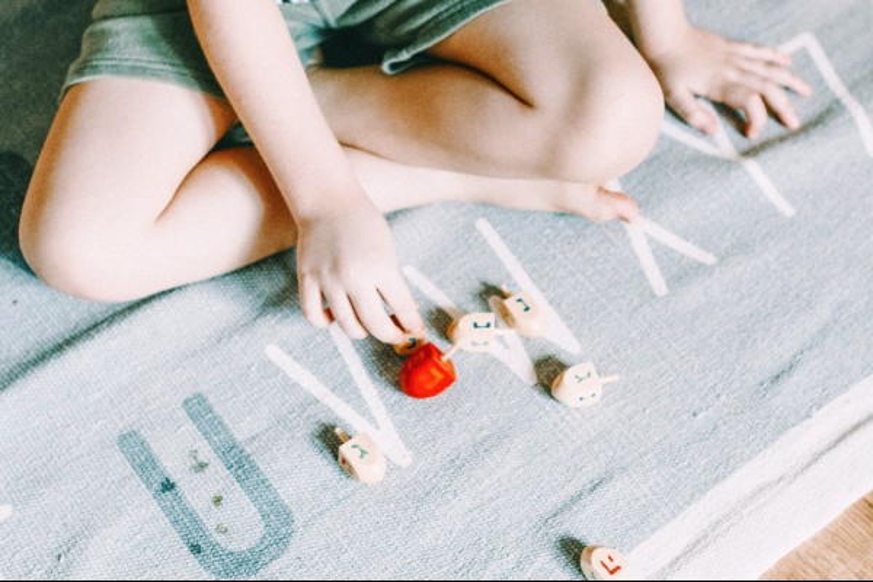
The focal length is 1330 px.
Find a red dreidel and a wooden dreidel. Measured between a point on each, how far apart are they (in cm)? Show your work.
Red dreidel: pixel (428, 373), depth ≈ 69.0 cm
Wooden dreidel: pixel (581, 386), depth ≈ 69.0 cm
Offset in the image plane ≈ 8.0 cm
Depth offset = 69.0 − 69.0 = 0.0 cm
Distance = √(offset in the image plane² + depth offset²) = √(8.0² + 0.0²) = 8.0 cm
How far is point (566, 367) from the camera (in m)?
0.714
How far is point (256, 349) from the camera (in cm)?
71.9
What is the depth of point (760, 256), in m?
0.748
